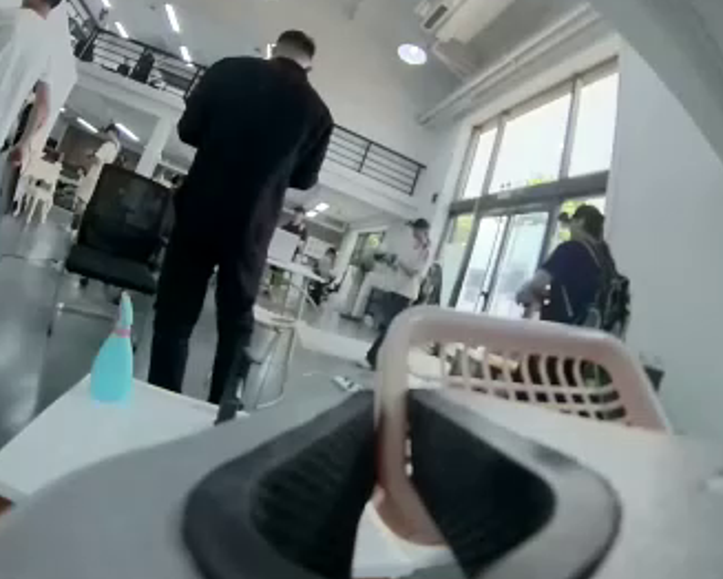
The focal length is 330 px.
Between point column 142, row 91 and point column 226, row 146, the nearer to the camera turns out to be point column 226, row 146.
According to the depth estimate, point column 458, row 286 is 17.0 ft from the camera.
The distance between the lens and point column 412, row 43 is 17.5 ft.
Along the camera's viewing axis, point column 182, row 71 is 17.4 ft out.
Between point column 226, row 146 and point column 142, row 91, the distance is 20.3 ft.
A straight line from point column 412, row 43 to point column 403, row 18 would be 1.9 ft long.
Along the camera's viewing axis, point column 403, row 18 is 15.8 ft out.
